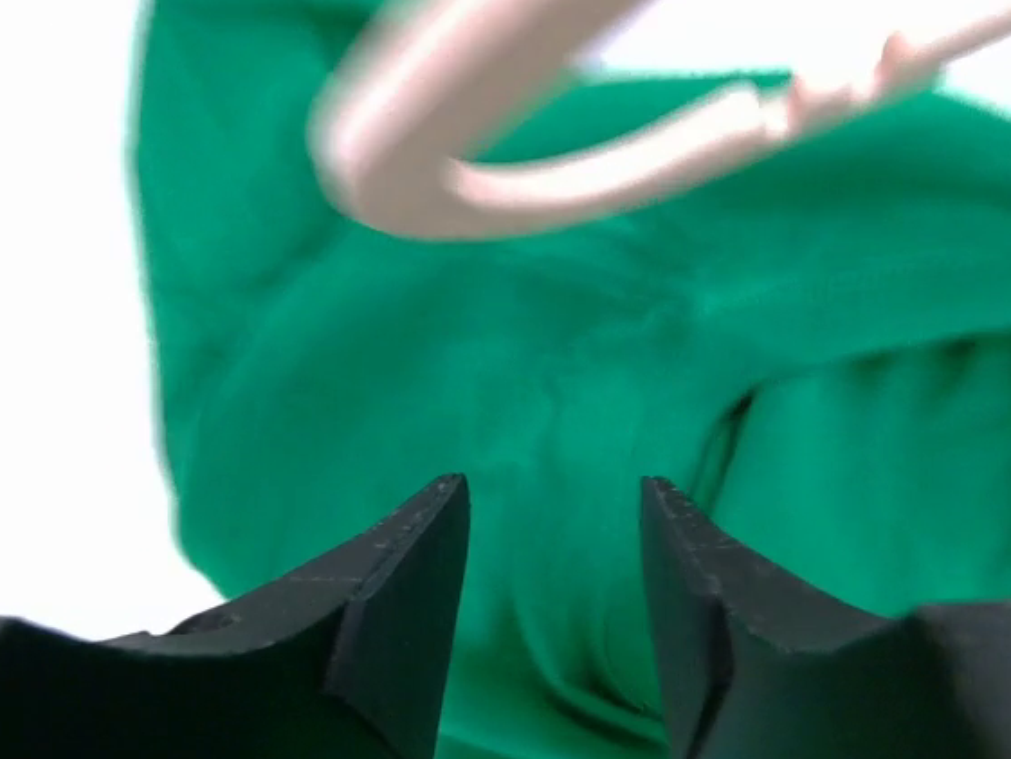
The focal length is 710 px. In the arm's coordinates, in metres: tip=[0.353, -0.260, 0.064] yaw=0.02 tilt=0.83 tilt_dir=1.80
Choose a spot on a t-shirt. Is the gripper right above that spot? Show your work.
T-shirt: at (813, 339)
Spot straight below the gripper: (582, 465)
Error right in the picture ≈ 0.055 m
Error up in the picture ≈ 0.032 m
Picture right, in the arm's axes = (cos(yaw), sin(yaw)) = (cos(0.02), sin(0.02)) = (1.000, 0.020)
Picture up, in the arm's axes = (-sin(yaw), cos(yaw)) = (-0.020, 1.000)
Move = error right · picture right + error up · picture up = 0.055 · (1.000, 0.020) + 0.032 · (-0.020, 1.000) = (0.054, 0.033) m
Target = tip + move = (0.353, -0.260) + (0.054, 0.033) = (0.407, -0.227) m
Distance to move = √(0.054² + 0.033²) = 0.063 m
Lined up (within 0.02 m)? 0.063 ≥ 0.02, so no
